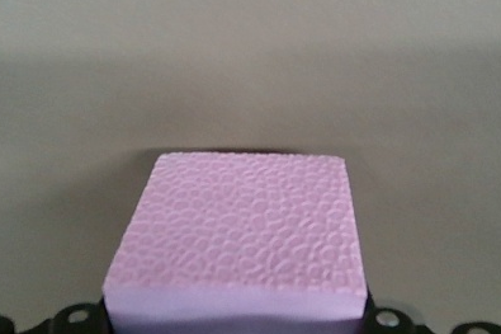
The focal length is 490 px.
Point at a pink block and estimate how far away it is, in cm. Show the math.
Pixel: (237, 267)
Opposite edges: (107, 276), (363, 276)
Size in pixels = 363 - 107 = 256 px
True size: about 5.8 cm
Depth = focal length * true size / size in pixels = 490 * 5.8 / 256 = 11.1 cm
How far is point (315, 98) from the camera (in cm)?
17.9
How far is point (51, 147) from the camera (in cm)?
17.5
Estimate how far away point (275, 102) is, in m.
0.178
